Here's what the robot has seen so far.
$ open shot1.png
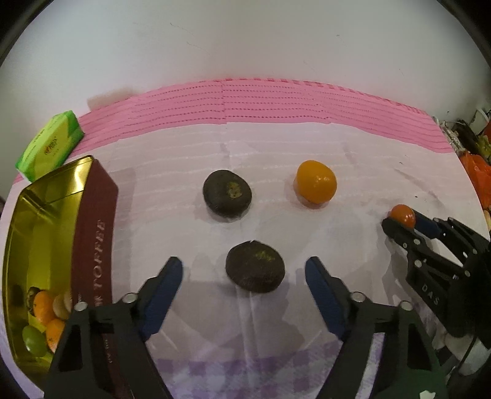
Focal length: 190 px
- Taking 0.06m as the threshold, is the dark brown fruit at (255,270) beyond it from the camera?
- yes
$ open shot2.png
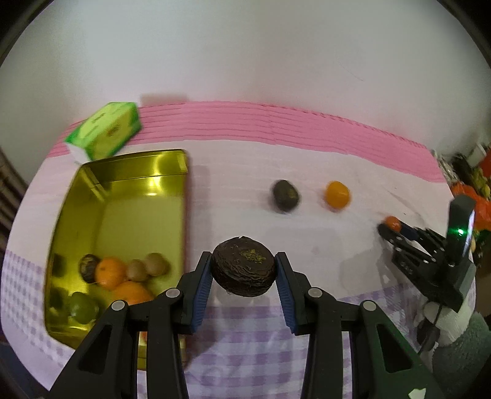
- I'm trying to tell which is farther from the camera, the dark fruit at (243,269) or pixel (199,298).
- the dark fruit at (243,269)
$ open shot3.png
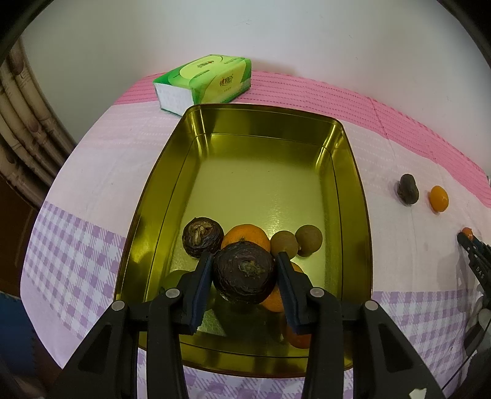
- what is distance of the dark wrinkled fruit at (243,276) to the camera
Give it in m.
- around 0.098m
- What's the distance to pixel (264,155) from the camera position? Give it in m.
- around 0.211m
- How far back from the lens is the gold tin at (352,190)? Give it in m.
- around 0.149m
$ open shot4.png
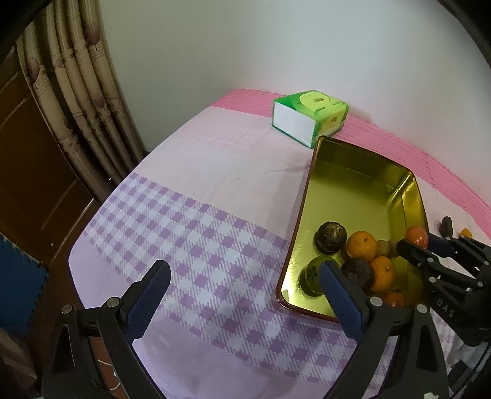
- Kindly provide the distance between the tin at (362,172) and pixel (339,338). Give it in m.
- around 0.247m
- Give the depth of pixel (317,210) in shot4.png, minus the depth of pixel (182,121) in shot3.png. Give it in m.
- 0.053m
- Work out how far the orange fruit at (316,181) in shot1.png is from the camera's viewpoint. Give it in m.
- around 0.147m
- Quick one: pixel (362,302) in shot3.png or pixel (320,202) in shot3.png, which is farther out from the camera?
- pixel (320,202) in shot3.png
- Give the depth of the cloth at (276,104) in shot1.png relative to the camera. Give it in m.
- around 0.250m
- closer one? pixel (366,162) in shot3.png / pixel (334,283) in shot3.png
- pixel (334,283) in shot3.png
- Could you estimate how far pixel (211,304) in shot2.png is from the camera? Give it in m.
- around 0.171m
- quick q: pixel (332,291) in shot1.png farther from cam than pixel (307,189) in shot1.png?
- no
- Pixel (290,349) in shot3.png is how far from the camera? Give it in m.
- around 0.121m
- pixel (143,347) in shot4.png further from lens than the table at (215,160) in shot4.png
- no
